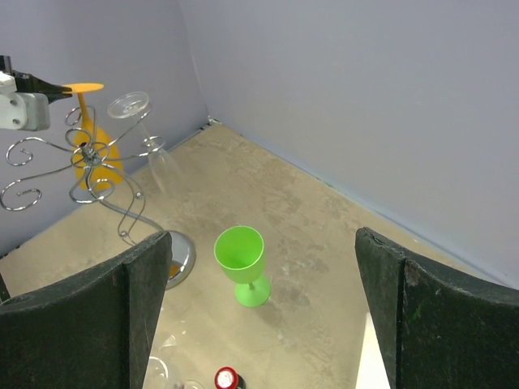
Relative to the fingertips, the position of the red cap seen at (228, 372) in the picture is lower.
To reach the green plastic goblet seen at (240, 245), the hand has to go left.
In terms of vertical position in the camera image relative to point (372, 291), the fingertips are further up.
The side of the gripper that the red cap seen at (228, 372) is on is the left.
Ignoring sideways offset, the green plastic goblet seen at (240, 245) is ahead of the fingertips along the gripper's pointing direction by 212 mm.
